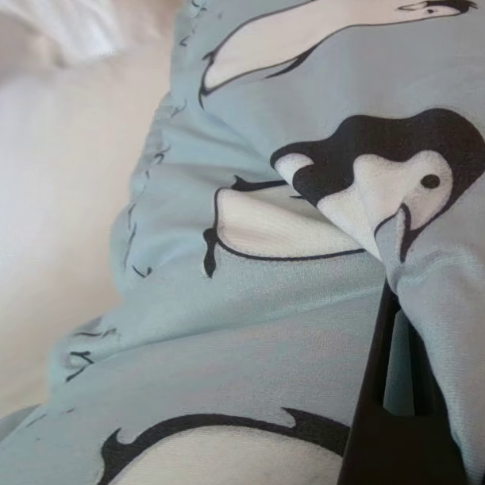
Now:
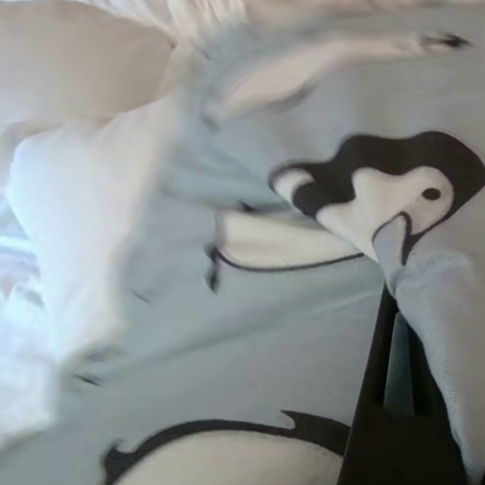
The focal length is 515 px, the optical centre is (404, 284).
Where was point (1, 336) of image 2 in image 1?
out of view
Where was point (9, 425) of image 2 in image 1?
out of view
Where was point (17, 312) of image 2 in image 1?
out of view
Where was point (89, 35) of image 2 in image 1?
out of view
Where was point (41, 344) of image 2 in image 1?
out of view
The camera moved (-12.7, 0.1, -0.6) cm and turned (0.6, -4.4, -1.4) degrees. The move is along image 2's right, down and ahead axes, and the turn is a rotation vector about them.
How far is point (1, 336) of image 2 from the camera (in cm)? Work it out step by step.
In image 1: out of view, so can't triangulate
Depth ≈ 64.1 cm
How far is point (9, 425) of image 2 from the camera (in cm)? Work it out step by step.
In image 1: out of view, so can't triangulate
Depth ≈ 57.3 cm
